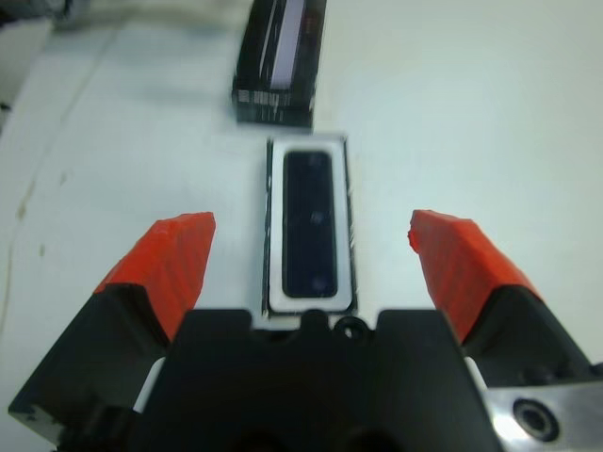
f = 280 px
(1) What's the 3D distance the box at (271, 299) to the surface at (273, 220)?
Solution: 4.3 centimeters
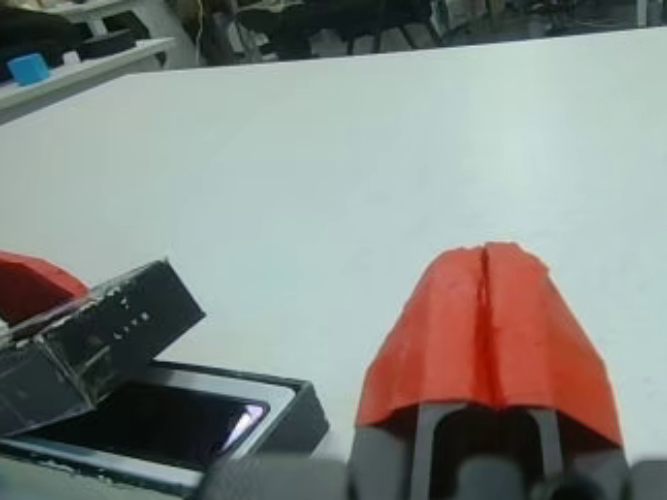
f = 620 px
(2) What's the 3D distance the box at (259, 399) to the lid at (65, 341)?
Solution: 5.7 centimeters
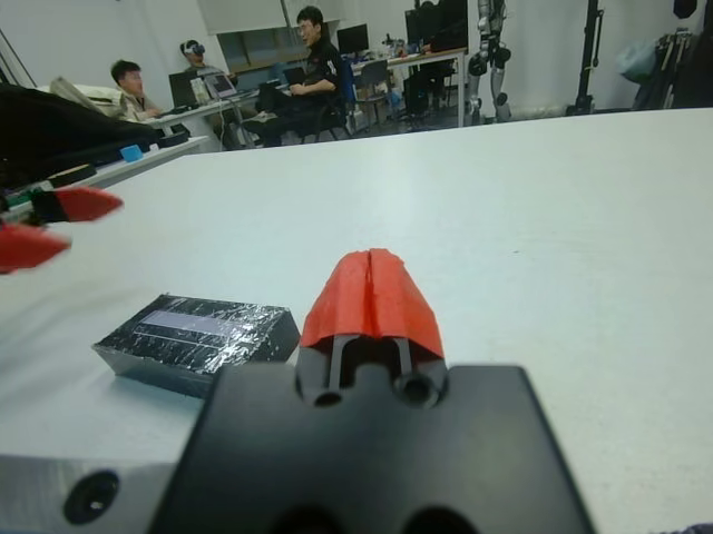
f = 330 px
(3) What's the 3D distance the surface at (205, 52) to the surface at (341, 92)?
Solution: 167.8 centimeters
